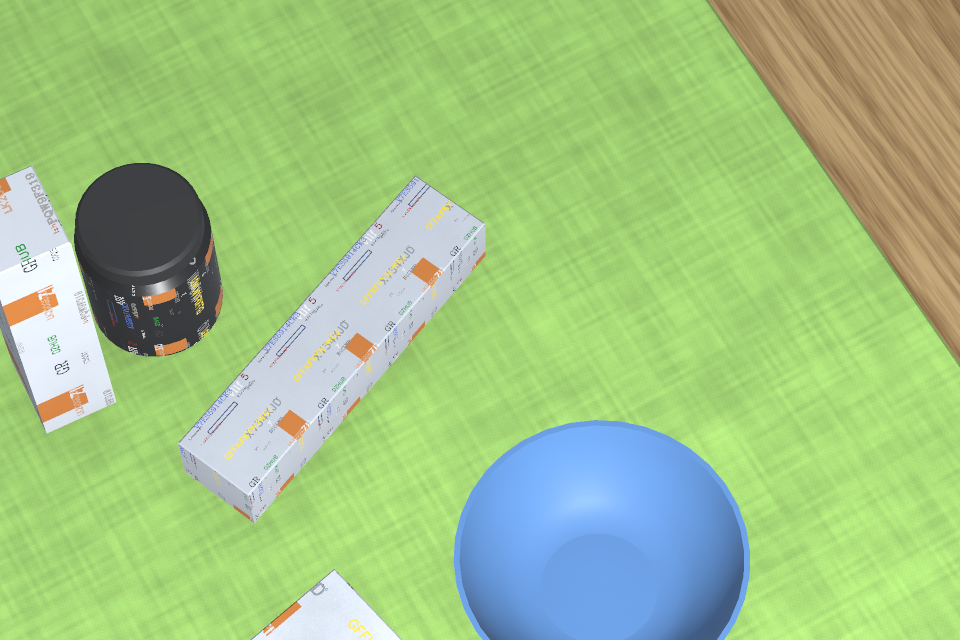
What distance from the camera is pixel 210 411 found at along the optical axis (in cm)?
156.0

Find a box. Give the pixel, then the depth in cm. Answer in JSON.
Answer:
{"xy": [333, 349], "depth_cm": 157.5}

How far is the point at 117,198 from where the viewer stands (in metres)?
1.545

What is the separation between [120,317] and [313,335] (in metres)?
0.100

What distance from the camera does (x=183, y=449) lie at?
5.102 ft

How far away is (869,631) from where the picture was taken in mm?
1550

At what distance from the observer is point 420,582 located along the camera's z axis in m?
1.562

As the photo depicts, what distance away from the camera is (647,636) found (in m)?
1.544

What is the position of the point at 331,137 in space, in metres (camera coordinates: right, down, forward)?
(-0.082, -0.101, 1.673)

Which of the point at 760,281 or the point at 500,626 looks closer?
the point at 500,626

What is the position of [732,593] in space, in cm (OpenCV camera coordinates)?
(12.6, 13.7, 151.7)

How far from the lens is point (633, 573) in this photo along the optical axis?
1.559 meters

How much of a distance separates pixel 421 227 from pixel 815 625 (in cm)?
29.4

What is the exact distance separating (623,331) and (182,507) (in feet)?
0.830

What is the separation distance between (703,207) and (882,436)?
0.534ft

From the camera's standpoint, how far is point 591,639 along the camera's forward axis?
154.4 cm

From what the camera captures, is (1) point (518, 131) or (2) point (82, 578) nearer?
(2) point (82, 578)

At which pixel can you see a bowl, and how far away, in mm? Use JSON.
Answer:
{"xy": [601, 540], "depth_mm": 1567}

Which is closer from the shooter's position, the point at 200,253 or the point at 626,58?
the point at 200,253
